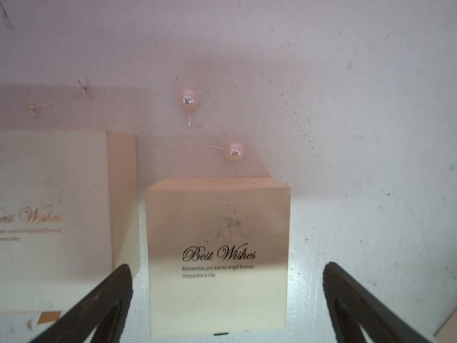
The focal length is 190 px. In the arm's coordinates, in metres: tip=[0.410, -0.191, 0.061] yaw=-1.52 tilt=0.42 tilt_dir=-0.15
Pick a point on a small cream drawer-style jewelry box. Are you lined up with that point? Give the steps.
Small cream drawer-style jewelry box: pixel (218, 236)
Where the gripper would land: (222, 259)
Error right in the image ≈ -0.002 m
Error up in the image ≈ 0.013 m
Image right, in the arm's axes = (cos(yaw), sin(yaw)) = (cos(-1.52), sin(-1.52)) = (0.051, -0.999)
Image up, in the arm's axes = (-sin(yaw), cos(yaw)) = (0.999, 0.051)
Move = error right × image right + error up × image up = -0.002 × (0.051, -0.999) + 0.013 × (0.999, 0.051) = (0.013, 0.003) m
New position = tip + move = (0.410, -0.191) + (0.013, 0.003) = (0.423, -0.188) m
Length of the move = √(0.013² + 0.003²) = 0.013 m
Lined up (within 0.02 m)? 0.013 < 0.02, so yes
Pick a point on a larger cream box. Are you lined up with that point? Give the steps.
Larger cream box: pixel (27, 206)
Where the gripper would land: (222, 259)
Error right in the image ≈ -0.099 m
Error up in the image ≈ 0.032 m
Image right, in the arm's axes = (cos(yaw), sin(yaw)) = (cos(-1.52), sin(-1.52)) = (0.051, -0.999)
Image up, in the arm's axes = (-sin(yaw), cos(yaw)) = (0.999, 0.051)
Move = error right × image right + error up × image up = -0.099 × (0.051, -0.999) + 0.032 × (0.999, 0.051) = (0.027, 0.101) m
New position = tip + move = (0.410, -0.191) + (0.027, 0.101) = (0.437, -0.090) m
Length of the move = √(0.027² + 0.101²) = 0.105 m
Lined up (within 0.02 m)? 0.105 ≥ 0.02, so no
